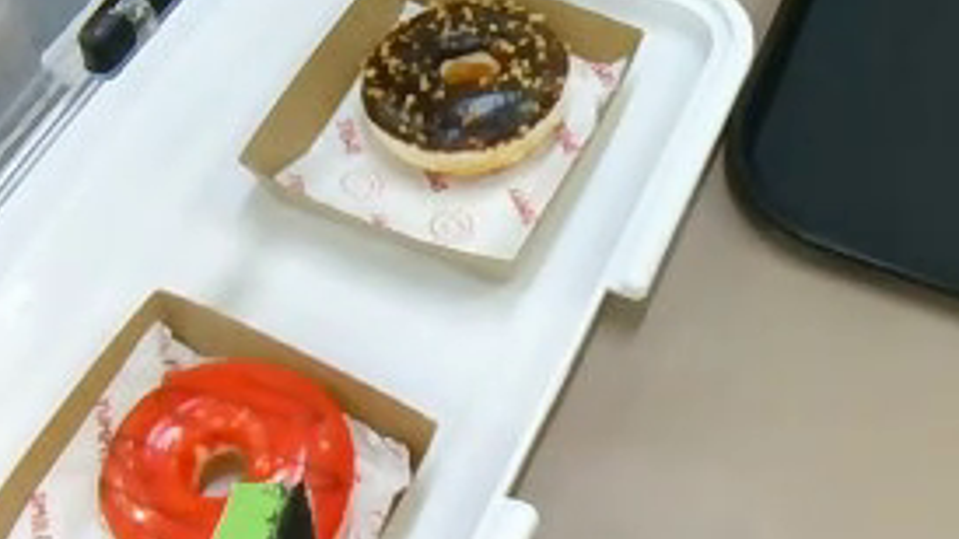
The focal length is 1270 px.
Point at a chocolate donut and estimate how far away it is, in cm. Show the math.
Location: (463, 82)
Opposite edges: (362, 87), (565, 87)
Apparent span = 565 − 362 = 203 px
True span ≈ 8.9 cm
Depth = focal length × true span / apparent span = 1270 × 8.9 / 203 = 55.7 cm
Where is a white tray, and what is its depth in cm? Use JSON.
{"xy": [138, 204], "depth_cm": 53.4}
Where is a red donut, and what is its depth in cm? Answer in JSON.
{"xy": [260, 414], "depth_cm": 43.9}
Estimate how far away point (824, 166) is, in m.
0.570
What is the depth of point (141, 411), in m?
0.436
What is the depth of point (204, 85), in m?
0.579
